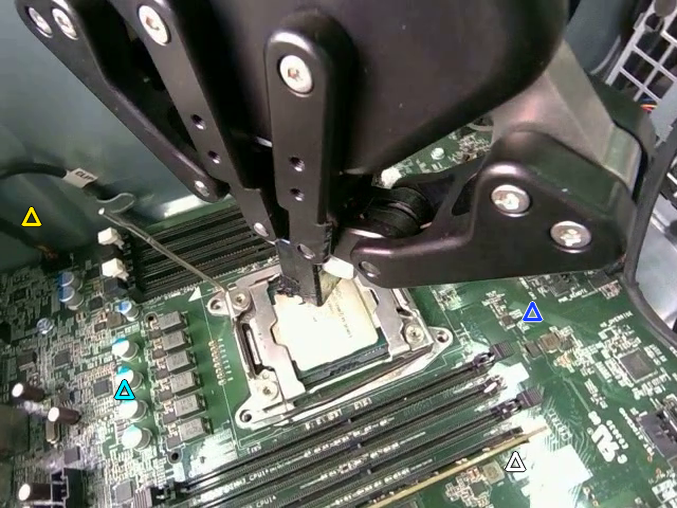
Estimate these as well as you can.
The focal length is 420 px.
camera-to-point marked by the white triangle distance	0.168 m
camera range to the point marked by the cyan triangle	0.188 m
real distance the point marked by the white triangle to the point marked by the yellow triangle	0.246 m
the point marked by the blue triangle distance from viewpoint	0.201 m
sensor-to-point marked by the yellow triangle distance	0.201 m
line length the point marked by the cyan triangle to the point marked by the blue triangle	0.194 m
